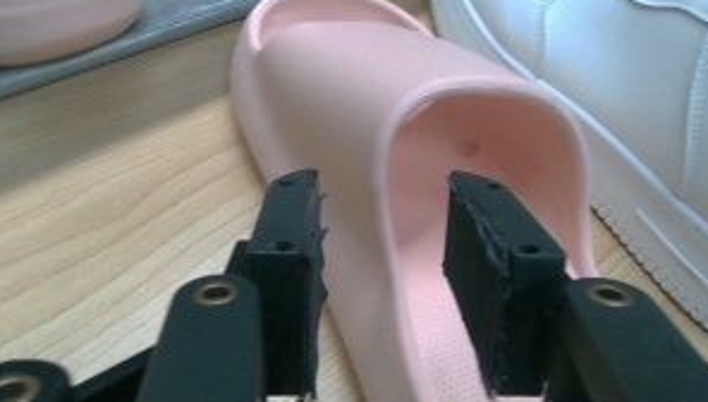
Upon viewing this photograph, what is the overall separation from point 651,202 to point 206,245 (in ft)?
0.60

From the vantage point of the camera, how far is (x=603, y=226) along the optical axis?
24.5 cm

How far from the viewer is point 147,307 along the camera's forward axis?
0.17m

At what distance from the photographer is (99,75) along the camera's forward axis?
23.1 centimetres

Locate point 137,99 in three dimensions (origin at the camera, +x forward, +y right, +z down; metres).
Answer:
(0.227, -0.094, -0.044)

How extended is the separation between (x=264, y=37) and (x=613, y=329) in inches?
7.32

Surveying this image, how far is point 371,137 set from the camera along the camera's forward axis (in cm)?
14.4

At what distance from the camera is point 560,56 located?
0.24m

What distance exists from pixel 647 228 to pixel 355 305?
14.1cm

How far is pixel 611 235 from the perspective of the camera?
0.793 feet

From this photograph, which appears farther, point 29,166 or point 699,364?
point 29,166

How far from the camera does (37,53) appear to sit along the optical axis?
0.20 metres

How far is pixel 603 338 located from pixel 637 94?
0.604 ft

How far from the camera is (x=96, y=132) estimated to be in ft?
0.69

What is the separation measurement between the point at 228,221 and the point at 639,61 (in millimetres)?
180

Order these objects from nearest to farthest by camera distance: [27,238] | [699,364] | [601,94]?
[699,364]
[27,238]
[601,94]

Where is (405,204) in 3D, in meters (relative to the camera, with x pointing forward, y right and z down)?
(0.225, 0.022, 0.002)

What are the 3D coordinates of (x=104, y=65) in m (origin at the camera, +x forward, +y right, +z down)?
(0.235, -0.112, -0.061)

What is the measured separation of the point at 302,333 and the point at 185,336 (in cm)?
2.2

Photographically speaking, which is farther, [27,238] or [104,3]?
[104,3]

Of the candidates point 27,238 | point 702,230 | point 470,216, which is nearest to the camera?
point 470,216

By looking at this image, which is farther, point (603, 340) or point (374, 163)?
point (374, 163)

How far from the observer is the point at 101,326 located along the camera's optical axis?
0.545ft
